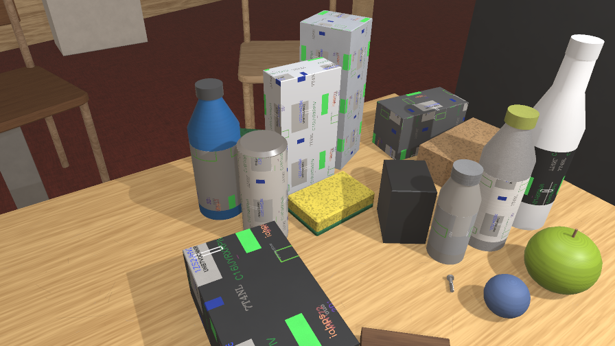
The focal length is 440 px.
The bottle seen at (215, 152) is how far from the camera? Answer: 49.8 centimetres
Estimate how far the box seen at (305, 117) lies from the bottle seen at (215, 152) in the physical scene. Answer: 11.5 centimetres
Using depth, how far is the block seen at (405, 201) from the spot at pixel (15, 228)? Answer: 46.7 centimetres
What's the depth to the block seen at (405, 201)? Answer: 48.9 centimetres
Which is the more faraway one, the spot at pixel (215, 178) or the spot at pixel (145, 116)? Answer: the spot at pixel (145, 116)
